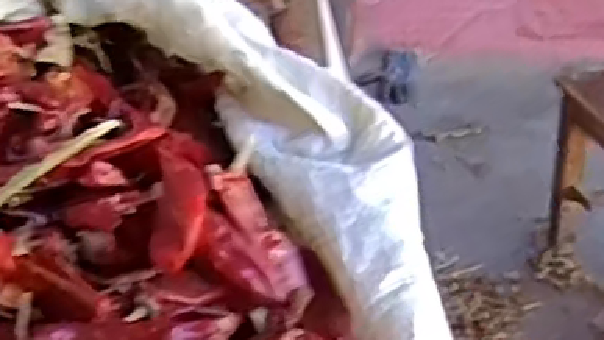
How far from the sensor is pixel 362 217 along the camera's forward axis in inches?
20.33

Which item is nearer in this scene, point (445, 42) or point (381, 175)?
point (381, 175)

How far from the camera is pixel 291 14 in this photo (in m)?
0.87

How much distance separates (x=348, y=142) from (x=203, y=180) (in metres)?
0.12

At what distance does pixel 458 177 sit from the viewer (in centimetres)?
161.1

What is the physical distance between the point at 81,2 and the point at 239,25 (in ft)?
0.34

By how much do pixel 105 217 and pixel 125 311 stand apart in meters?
0.06

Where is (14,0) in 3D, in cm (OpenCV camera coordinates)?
(-18.0, -10.7, 59.0)

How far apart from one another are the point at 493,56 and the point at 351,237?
139.4 cm

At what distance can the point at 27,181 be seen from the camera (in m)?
0.49

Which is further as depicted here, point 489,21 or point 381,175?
point 489,21

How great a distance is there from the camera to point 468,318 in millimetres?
1278

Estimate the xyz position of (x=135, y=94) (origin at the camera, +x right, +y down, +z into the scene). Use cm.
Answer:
(-11.2, -5.1, 63.4)

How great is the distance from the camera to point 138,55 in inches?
27.44

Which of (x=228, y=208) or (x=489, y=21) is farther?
(x=489, y=21)

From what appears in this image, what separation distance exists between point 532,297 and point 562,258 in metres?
0.07

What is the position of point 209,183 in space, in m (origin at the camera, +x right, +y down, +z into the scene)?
(-0.049, 0.007, 0.507)

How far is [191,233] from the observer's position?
1.592ft

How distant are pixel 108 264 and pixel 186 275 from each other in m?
0.05

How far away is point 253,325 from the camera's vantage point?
0.49m

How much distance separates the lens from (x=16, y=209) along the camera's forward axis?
524mm
